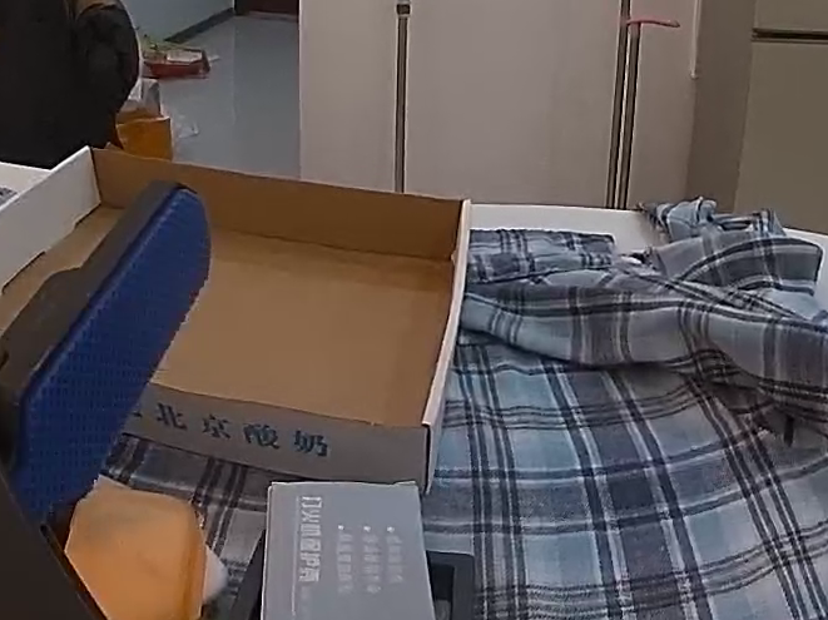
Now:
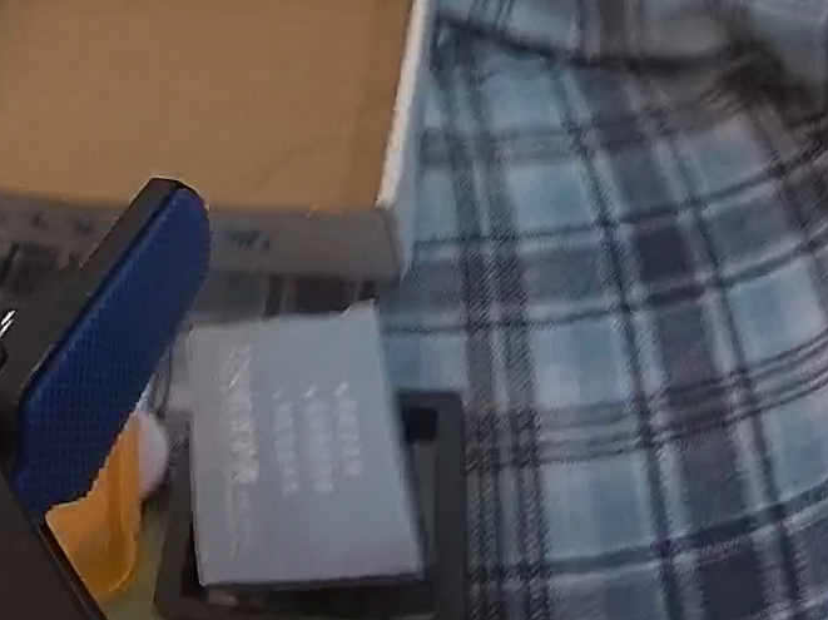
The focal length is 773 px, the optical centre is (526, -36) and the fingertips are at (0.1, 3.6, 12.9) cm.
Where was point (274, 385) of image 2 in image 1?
[338, 521]
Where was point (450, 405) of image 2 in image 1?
[465, 565]
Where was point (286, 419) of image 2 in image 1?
[346, 544]
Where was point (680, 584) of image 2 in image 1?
out of view
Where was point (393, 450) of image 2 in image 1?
[427, 574]
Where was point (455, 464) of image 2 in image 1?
[466, 603]
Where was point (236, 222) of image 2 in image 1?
[301, 425]
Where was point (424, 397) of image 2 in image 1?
[444, 557]
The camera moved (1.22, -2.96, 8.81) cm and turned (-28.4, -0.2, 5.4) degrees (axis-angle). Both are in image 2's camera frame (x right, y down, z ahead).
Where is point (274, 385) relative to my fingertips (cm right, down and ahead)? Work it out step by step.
Match in image 1: (338, 521)
Lens distortion: too large to triangulate
Depth by eye ≈ 14.5 cm
Right of the camera ≈ -5.5 cm
Down from the camera ≈ 9.2 cm
Offset = (right, down, depth) − fingertips = (-5.5, 9.2, 14.5) − (0.1, 3.6, 12.9) = (-5.6, 5.6, 1.6) cm
If I closed now, would that point be between the fingertips? no
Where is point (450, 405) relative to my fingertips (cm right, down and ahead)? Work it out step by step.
Match in image 1: (465, 565)
Lens distortion: too large to triangulate
Depth by eye ≈ 16.3 cm
Right of the camera ≈ -1.8 cm
Down from the camera ≈ 10.6 cm
Offset = (right, down, depth) − fingertips = (-1.8, 10.6, 16.3) − (0.1, 3.6, 12.9) = (-1.9, 7.0, 3.4) cm
If I closed now, would that point be between the fingertips? no
